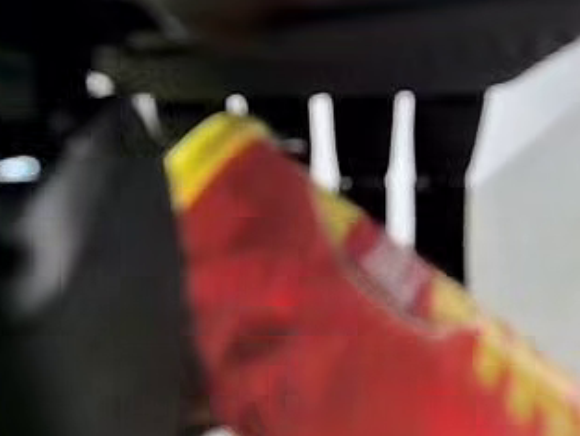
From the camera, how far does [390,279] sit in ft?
0.328

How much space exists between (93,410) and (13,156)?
30 millimetres

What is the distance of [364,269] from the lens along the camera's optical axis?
0.100m

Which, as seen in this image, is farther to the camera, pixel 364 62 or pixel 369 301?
pixel 369 301

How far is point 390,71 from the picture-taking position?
0.072 metres

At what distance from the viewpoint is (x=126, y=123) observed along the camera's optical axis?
67 mm

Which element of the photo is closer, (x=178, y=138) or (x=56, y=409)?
(x=56, y=409)

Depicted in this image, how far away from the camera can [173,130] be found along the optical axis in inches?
3.95

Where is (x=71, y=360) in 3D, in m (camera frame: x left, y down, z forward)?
(0.023, 0.015, 0.064)

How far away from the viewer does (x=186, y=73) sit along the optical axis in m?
0.072

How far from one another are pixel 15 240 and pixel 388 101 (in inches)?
2.82

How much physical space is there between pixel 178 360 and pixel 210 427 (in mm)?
17

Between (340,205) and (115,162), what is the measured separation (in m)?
0.048

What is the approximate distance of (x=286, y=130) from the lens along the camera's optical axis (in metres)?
0.110

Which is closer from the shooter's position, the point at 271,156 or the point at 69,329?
the point at 69,329

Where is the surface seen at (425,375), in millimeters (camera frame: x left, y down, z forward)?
(-23, 27, 94)

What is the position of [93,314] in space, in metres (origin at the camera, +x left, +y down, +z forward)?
(0.022, 0.011, 0.066)

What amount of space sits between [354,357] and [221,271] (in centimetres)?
2.7

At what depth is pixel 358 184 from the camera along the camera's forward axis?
122mm

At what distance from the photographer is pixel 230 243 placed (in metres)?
0.099

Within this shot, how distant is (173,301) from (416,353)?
0.042 m
